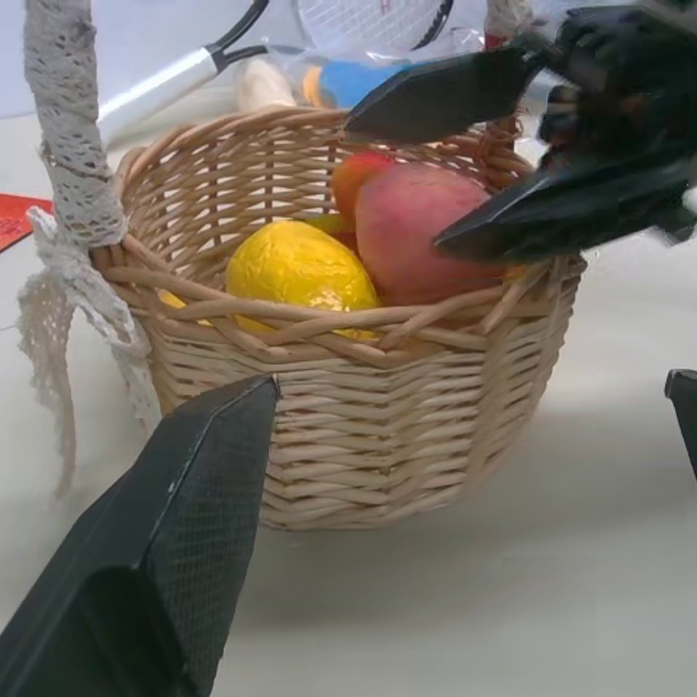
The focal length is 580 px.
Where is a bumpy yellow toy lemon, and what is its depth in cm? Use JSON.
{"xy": [298, 272], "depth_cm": 21.6}
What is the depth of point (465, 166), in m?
0.304
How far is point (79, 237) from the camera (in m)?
0.180
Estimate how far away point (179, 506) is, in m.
0.063
